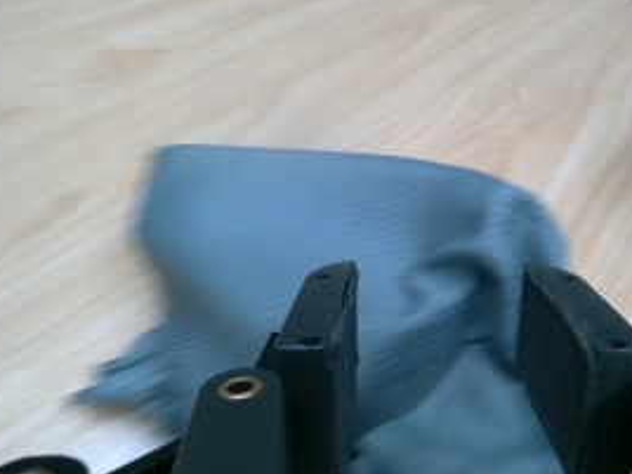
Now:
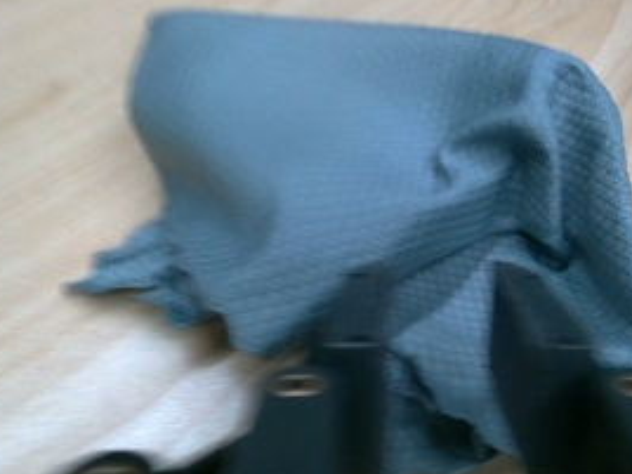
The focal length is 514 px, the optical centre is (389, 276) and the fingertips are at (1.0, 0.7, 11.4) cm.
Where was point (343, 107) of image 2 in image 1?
[323, 234]
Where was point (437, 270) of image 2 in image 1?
[409, 380]
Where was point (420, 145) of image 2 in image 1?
[392, 266]
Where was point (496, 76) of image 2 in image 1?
[458, 207]
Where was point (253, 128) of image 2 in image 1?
[244, 256]
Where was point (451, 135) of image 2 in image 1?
[419, 259]
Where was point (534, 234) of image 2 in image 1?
[496, 347]
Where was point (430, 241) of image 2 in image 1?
[399, 362]
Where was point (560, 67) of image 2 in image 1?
[513, 202]
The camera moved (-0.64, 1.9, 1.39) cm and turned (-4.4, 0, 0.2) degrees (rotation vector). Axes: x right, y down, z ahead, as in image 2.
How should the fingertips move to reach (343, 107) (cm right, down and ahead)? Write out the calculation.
Same point in image 1: (323, 234)
Lens distortion: small
Without the rotation = (323, 234) rotated by (4.4, 0, -0.2) degrees = (322, 194)
Parallax in y = 194 - 107 = 87 px
Pixels from centre = 194 - 276 = -82 px
Depth = (focal length * move down - pixels from centre * move ahead) / parallax = (514 * 1.9 - (-82) * 1.39) / 87 = (976.6 - (-113.98)) / 87 = 1090.58 / 87 = 12.5 cm
Right of the camera = (x - centre x) * depth / focal length = (343 - 389) * 12.5 / 514 = -1.1 cm
Down from the camera = (y - centre y) * depth / focal length = (107 - 276) * 12.5 / 514 = -4.1 cm
Offset = (right, down, depth) - fingertips = (-1.1, -4.1, 12.5) - (1.0, 0.7, 11.4) = (-2.1, -4.8, 1.1) cm
Would the fingertips close on that exact spot? no
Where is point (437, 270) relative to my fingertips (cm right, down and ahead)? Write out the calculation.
Same point in image 1: (409, 380)
Lens distortion: small
Without the rotation = (409, 380) rotated by (4.4, 0, -0.2) degrees = (409, 339)
Parallax in y = 339 - 270 = 69 px
Pixels from centre = 339 - 276 = 63 px
Depth = (focal length * move down - pixels from centre * move ahead) / parallax = (514 * 1.9 - 63 * 1.39) / 69 = (976.6 - 87.57) / 69 = 889.03 / 69 = 12.9 cm
Right of the camera = (x - centre x) * depth / focal length = (437 - 389) * 12.9 / 514 = 1.2 cm
Down from the camera = (y - centre y) * depth / focal length = (270 - 276) * 12.9 / 514 = -0.2 cm
Offset = (right, down, depth) - fingertips = (1.2, -0.2, 12.9) - (1.0, 0.7, 11.4) = (0.2, -0.9, 1.5) cm
Would the fingertips close on that exact spot? no
